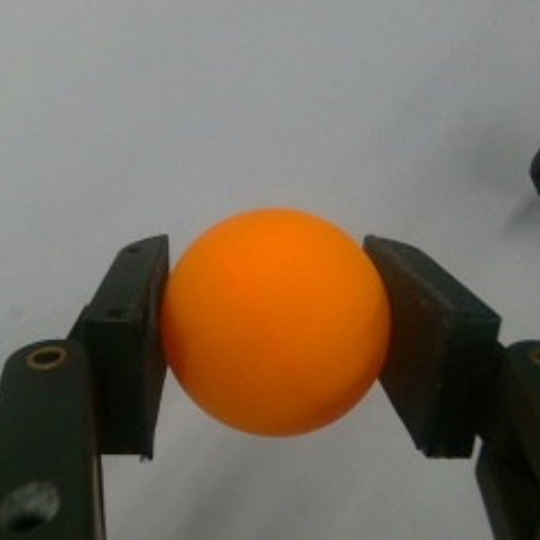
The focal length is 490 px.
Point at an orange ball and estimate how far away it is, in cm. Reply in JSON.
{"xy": [273, 316], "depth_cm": 7.8}
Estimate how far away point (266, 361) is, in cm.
7.8
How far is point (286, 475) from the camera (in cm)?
15.1
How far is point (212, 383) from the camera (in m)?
0.082
